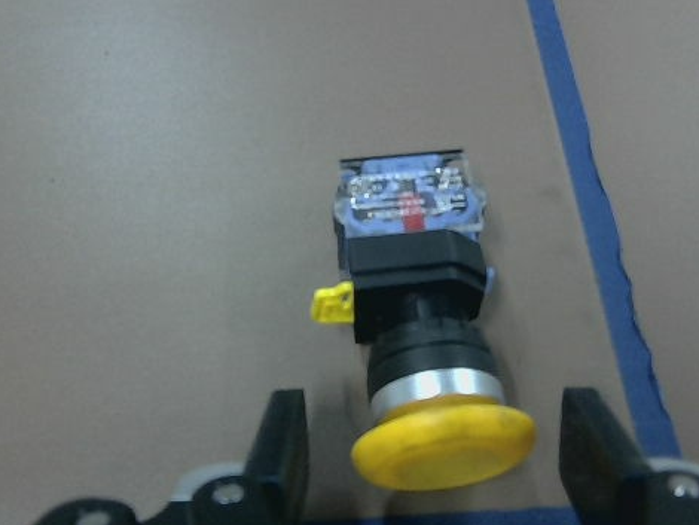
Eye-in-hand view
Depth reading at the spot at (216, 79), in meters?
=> 0.228 m
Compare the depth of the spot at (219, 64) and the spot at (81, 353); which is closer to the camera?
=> the spot at (81, 353)
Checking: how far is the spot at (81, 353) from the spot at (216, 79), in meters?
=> 0.098 m
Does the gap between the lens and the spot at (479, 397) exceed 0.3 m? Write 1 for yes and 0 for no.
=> 0
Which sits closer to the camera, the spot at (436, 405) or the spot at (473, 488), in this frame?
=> the spot at (436, 405)
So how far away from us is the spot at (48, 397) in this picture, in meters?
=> 0.175 m
